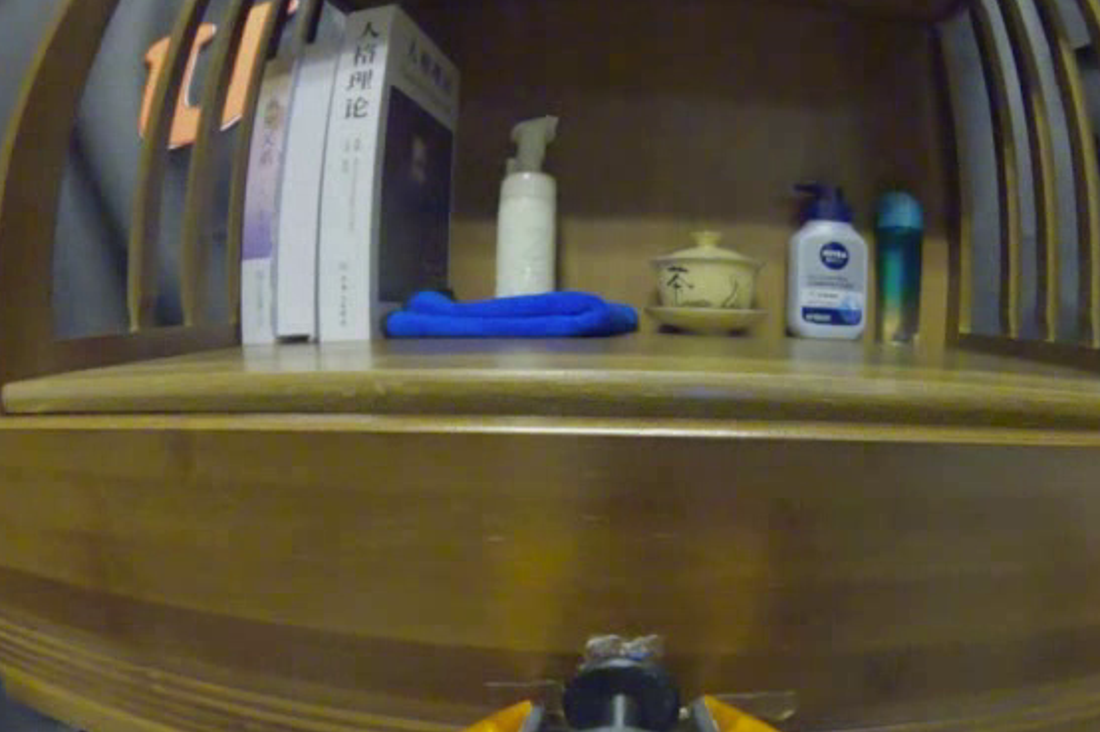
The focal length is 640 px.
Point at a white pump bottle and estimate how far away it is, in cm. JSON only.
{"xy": [525, 213], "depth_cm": 42.8}
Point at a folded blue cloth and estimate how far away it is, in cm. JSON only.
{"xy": [511, 316], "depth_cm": 36.0}
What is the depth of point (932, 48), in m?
0.401
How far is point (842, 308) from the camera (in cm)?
45.6
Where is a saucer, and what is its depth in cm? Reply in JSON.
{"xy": [703, 322], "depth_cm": 42.2}
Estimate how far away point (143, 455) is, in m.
0.145
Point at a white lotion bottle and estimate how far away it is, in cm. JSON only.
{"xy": [826, 266], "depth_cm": 44.6}
